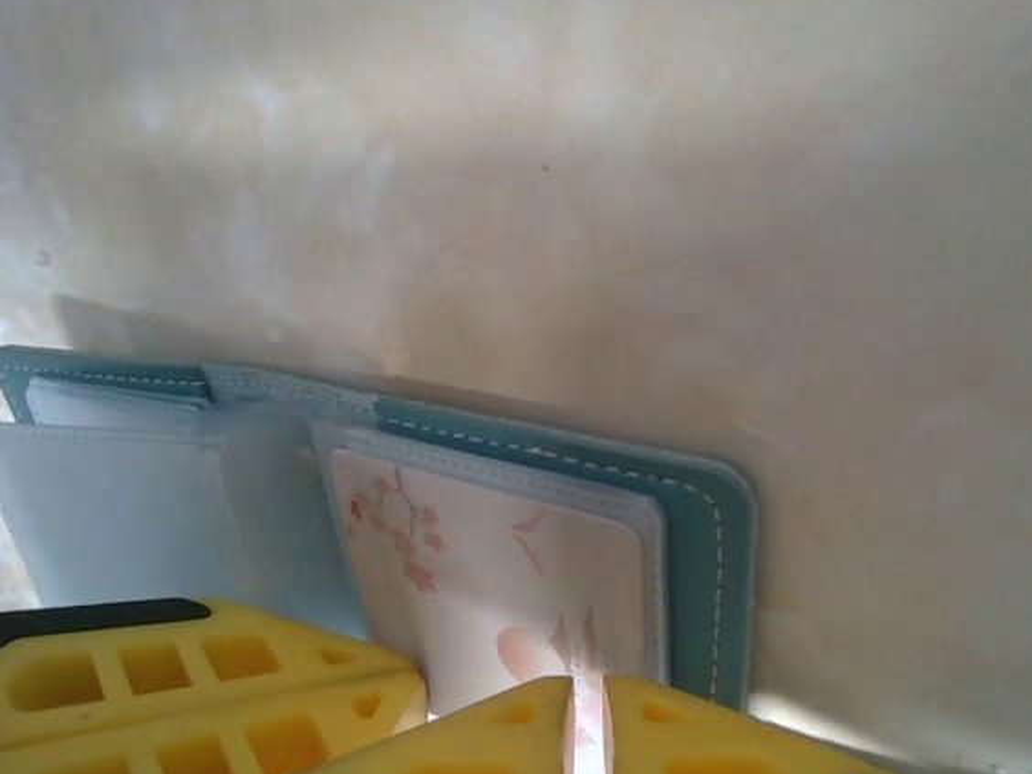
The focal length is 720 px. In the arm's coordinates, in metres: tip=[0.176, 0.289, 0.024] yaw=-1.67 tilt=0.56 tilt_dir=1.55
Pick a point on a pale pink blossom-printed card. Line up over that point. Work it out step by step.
Pale pink blossom-printed card: pixel (485, 562)
Going straight down, the gripper lands at: (617, 674)
Error right in the picture ~ -0.021 m
Error up in the picture ~ 0.011 m
Picture right, in the arm's axes = (cos(yaw), sin(yaw)) = (cos(-1.67), sin(-1.67)) = (-0.099, -0.995)
Picture up, in the arm's axes = (-sin(yaw), cos(yaw)) = (0.995, -0.099)
Move = error right * picture right + error up * picture up = -0.021 * (-0.099, -0.995) + 0.011 * (0.995, -0.099) = (0.013, 0.020) m
Goal = tip + move = (0.176, 0.289) + (0.013, 0.020) = (0.189, 0.309) m
Distance to move = sqrt(0.013**2 + 0.020**2) = 0.024 m
Lined up before moving (within 0.02 m)? 0.024 >= 0.02, so no
